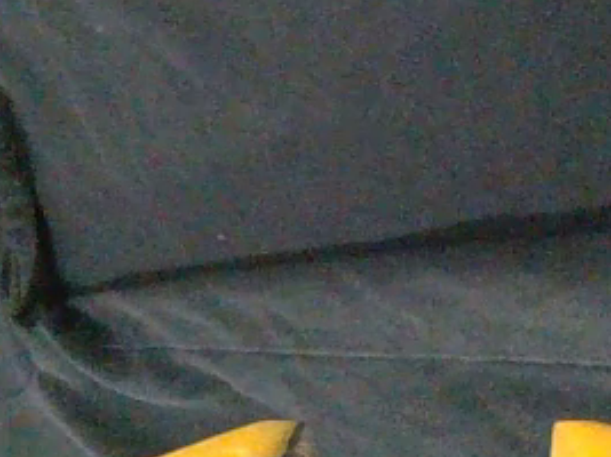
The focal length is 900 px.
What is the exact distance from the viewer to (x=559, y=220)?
179mm

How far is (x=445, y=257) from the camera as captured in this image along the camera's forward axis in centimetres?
20.5

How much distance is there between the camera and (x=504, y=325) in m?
0.198

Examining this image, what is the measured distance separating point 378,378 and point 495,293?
0.051 m

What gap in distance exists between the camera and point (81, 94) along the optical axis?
31.8 cm

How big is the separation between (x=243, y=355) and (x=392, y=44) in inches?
4.69

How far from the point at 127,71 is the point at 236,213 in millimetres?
64

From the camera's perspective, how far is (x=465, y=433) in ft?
0.714

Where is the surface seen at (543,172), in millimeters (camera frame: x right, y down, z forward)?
(48, -11, 177)

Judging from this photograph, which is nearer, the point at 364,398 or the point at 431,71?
the point at 431,71

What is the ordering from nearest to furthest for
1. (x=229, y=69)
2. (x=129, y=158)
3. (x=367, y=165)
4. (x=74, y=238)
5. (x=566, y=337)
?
(x=566, y=337)
(x=367, y=165)
(x=229, y=69)
(x=129, y=158)
(x=74, y=238)

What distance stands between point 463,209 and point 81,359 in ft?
0.665

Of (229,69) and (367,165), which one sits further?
(229,69)

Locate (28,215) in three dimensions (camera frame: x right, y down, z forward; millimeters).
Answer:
(-105, -6, 365)

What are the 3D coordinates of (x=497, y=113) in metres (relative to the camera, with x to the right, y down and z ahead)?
(0.040, -0.024, 0.182)

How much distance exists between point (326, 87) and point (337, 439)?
100 mm

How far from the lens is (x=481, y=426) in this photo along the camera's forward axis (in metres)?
0.213

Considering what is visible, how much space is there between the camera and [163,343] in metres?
0.315

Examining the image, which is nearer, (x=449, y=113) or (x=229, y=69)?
(x=449, y=113)

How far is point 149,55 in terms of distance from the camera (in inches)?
10.95

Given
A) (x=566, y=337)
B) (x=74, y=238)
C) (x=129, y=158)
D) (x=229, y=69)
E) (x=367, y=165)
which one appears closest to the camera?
(x=566, y=337)

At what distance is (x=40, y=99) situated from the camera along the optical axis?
343mm
